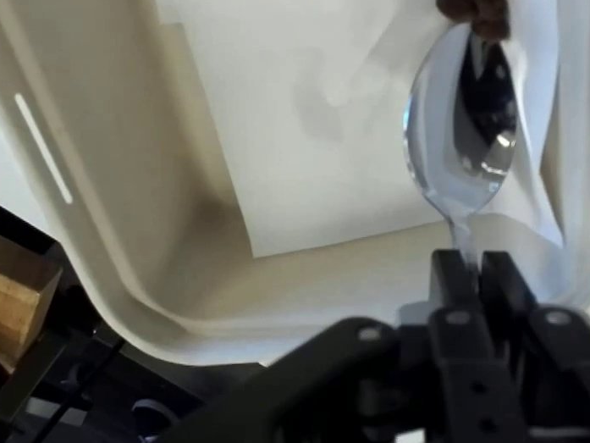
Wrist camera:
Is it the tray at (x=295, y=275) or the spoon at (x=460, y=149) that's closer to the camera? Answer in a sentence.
Between the tray at (x=295, y=275) and the spoon at (x=460, y=149), the one more in the foreground is the spoon.

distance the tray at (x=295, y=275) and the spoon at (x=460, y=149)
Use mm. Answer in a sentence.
The spoon at (x=460, y=149) lies at a distance from the tray at (x=295, y=275) of about 79 mm.

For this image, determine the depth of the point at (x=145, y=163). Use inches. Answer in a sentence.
The point at (x=145, y=163) is at a depth of 8.6 in.

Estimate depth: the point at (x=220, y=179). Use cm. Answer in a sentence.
The point at (x=220, y=179) is at a depth of 22.8 cm.

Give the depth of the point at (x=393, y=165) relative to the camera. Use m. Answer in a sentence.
Along the camera's viewing axis, the point at (x=393, y=165) is 0.208 m out.

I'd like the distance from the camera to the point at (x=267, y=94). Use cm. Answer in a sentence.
The distance between the lens and the point at (x=267, y=94) is 20.5 cm.

